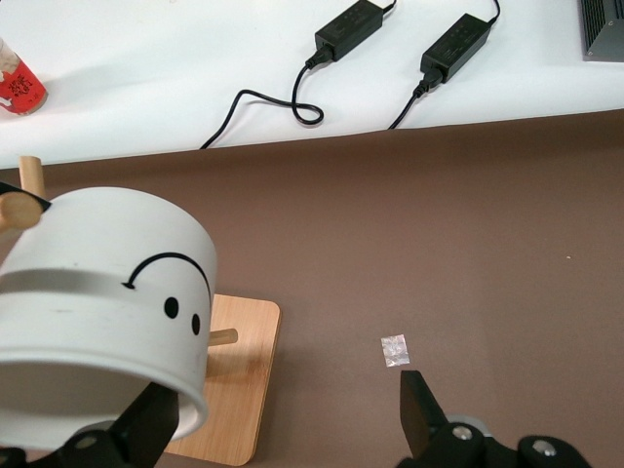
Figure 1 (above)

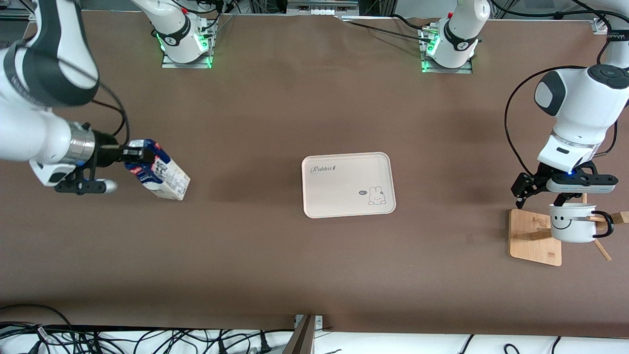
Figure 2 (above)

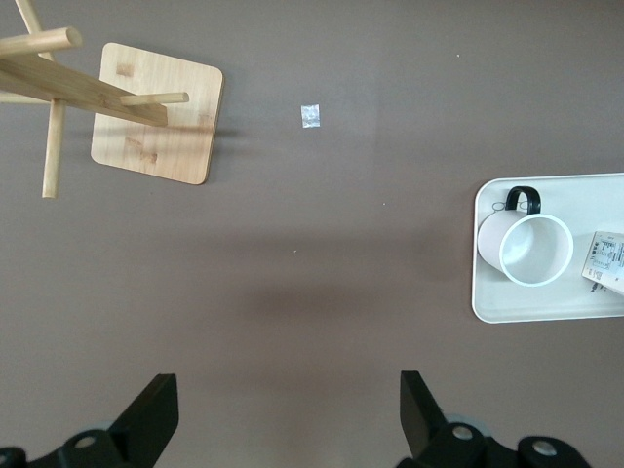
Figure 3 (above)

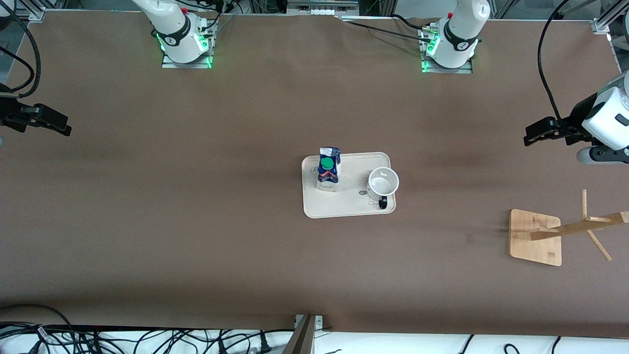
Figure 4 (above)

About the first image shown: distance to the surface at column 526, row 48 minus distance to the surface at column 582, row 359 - 7 in
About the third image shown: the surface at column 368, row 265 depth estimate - 22 in
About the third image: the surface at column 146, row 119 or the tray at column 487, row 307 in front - The surface at column 146, row 119
